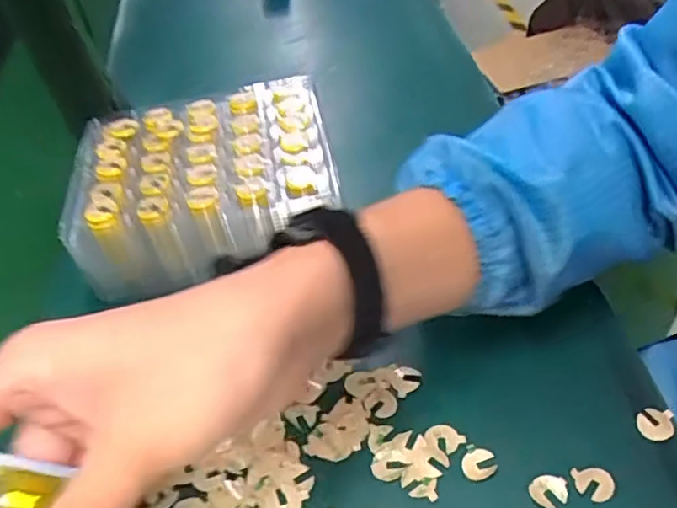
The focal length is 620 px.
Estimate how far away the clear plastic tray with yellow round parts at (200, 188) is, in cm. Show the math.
Opposite edges: (59, 226), (332, 155)
True size ≈ 19.8 cm
Size in the image = √((332 - 59)² + (226 - 155)²) = 282 px
Depth = focal length × true size / size in the image = 620 × 19.8 / 282 = 43.5 cm
